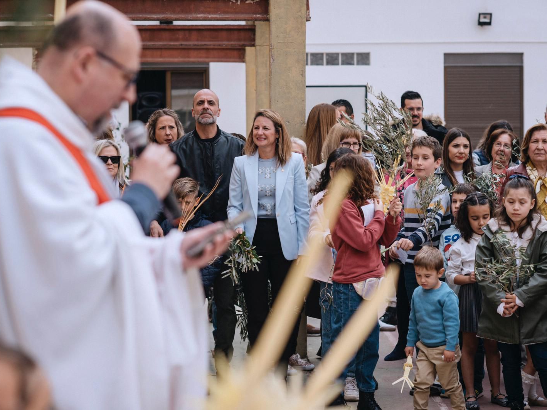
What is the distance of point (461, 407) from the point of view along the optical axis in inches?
205

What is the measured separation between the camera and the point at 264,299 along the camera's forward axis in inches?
235

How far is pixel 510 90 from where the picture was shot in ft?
51.6

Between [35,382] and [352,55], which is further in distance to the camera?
[352,55]

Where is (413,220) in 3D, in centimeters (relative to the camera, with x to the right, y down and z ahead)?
(124, 14, 653)

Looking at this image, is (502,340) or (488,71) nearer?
(502,340)

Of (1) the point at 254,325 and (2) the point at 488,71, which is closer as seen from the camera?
(1) the point at 254,325

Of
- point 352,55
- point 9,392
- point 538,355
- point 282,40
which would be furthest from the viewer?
point 352,55

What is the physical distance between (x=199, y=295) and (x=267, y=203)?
4.03 metres

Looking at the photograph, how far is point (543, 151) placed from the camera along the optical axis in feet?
20.4

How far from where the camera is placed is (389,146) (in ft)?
18.9

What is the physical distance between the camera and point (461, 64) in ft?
50.9

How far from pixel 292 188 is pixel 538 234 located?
1.92 metres

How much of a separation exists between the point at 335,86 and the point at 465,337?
32.4 ft

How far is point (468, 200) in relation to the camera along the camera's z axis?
19.7 ft

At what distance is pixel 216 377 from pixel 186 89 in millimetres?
10325

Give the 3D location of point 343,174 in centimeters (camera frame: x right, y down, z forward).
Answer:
(49, -21, 516)

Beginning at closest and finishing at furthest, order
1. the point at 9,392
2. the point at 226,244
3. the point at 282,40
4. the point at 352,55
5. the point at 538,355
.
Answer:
1. the point at 9,392
2. the point at 226,244
3. the point at 538,355
4. the point at 282,40
5. the point at 352,55

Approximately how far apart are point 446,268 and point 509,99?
1075 centimetres

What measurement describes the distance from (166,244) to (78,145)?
13.9 inches

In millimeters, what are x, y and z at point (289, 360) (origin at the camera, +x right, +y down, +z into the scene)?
(144, 1382, 6547)

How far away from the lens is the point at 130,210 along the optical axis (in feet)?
6.36

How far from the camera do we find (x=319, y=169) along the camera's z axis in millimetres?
6497
